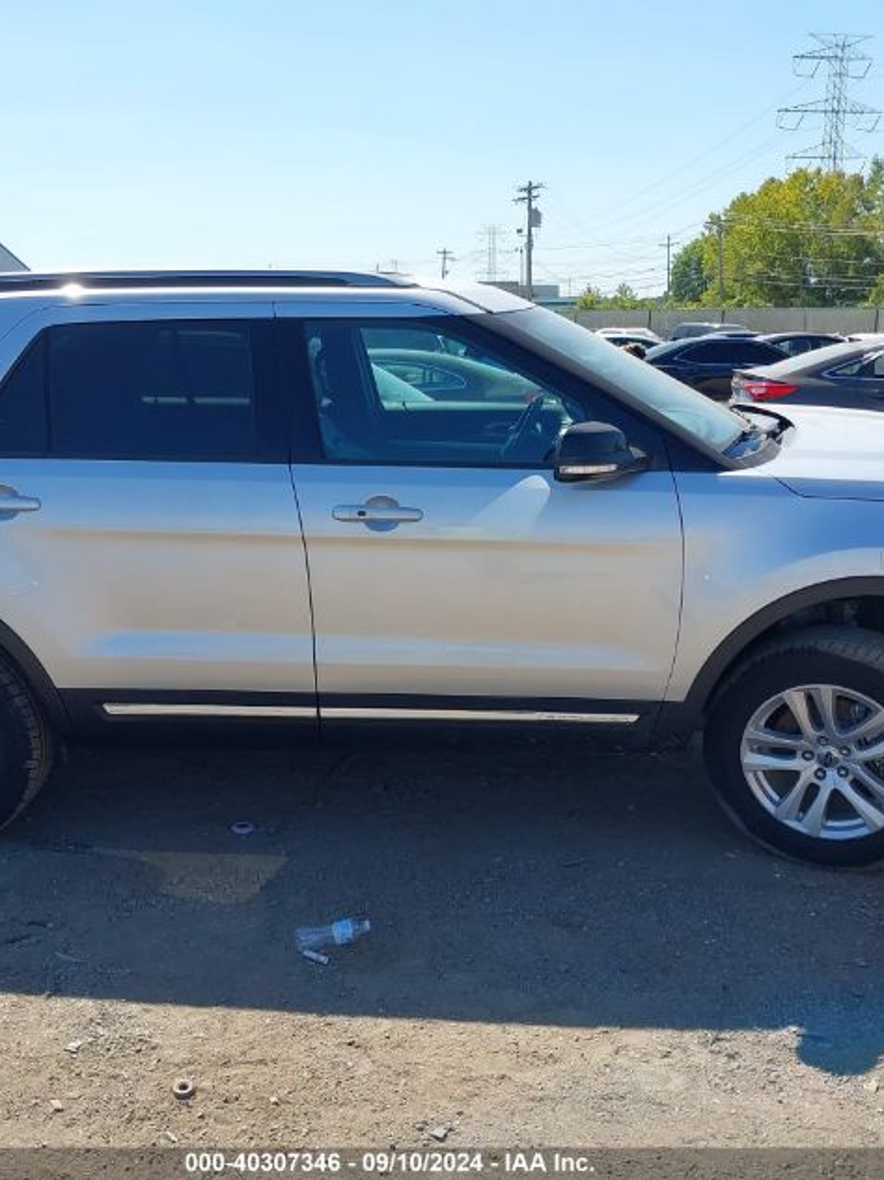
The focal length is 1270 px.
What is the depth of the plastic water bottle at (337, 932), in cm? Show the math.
Edge pixels: (295, 941), (370, 926)
Physical size ≈ 23.3 cm
Size in pixels = √((370 - 295)² + (941 - 926)²) = 76 px
Distance = focal length × physical size / size in pixels = 1270 × 23.3 / 76 = 389.4 cm
